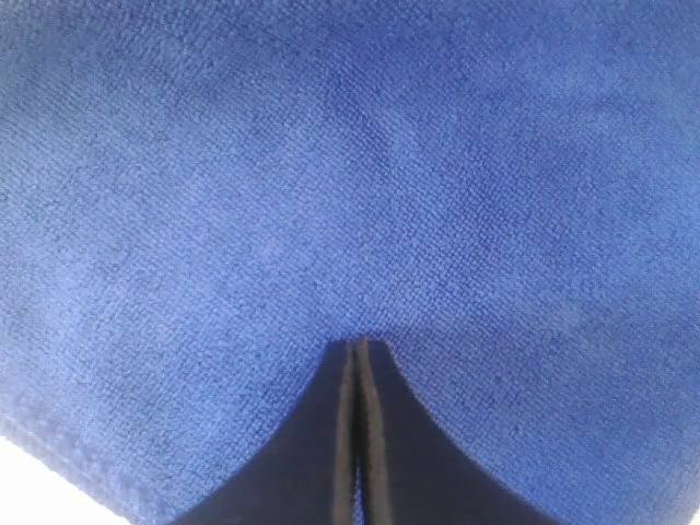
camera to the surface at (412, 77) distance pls Approx. 117 millimeters
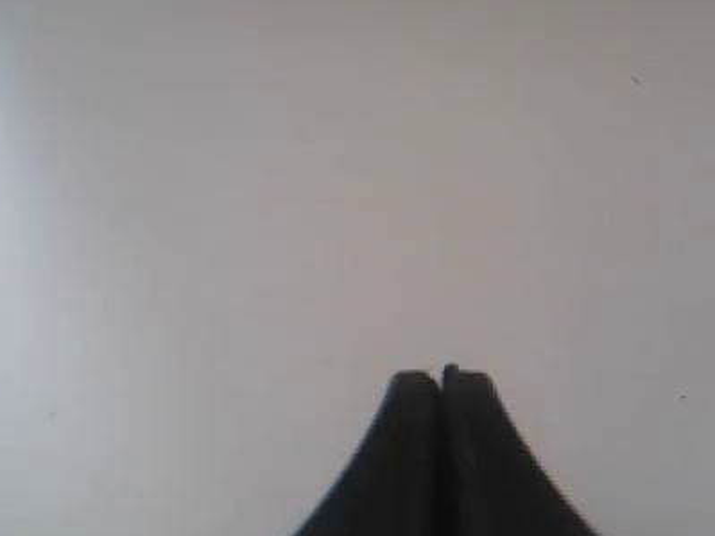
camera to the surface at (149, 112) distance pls Approx. 383 millimeters
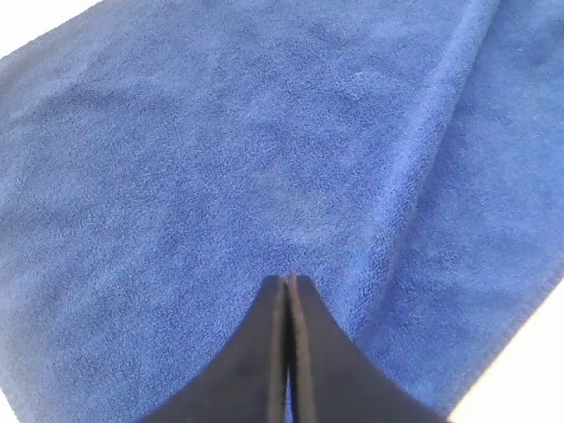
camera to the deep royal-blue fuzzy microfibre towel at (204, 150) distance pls Approx. 206 millimeters
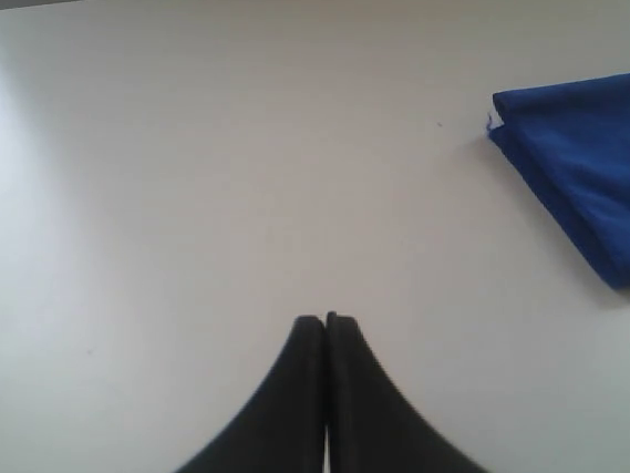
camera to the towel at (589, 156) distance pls Approx. 320 millimeters
